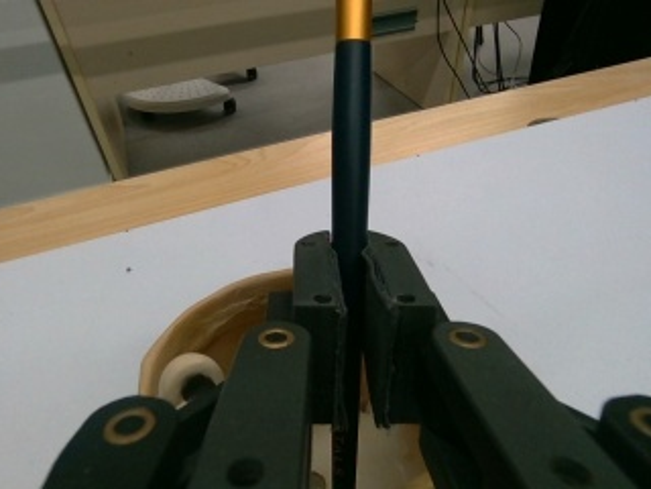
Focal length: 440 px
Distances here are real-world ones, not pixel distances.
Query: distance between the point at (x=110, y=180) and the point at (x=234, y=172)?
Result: roughly 107.5 centimetres
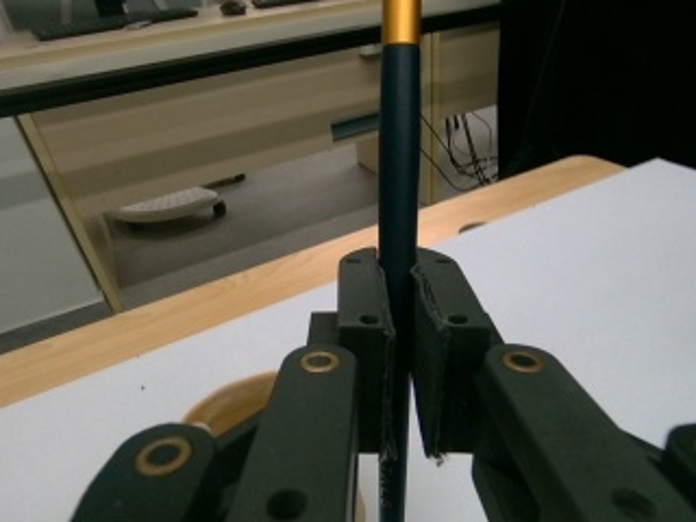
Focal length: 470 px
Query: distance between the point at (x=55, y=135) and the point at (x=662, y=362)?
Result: roughly 127.9 centimetres
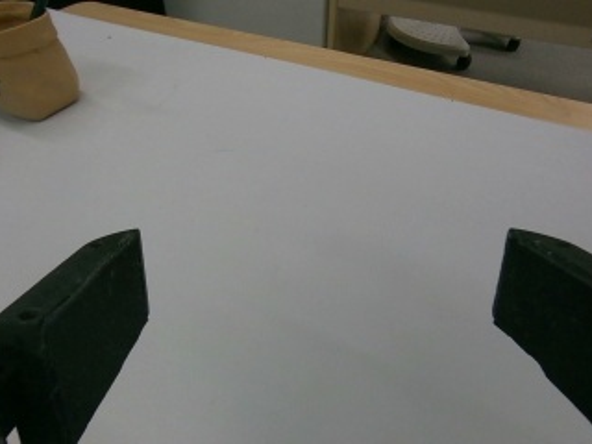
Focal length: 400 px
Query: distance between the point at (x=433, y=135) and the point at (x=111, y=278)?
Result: roughly 30.6 centimetres
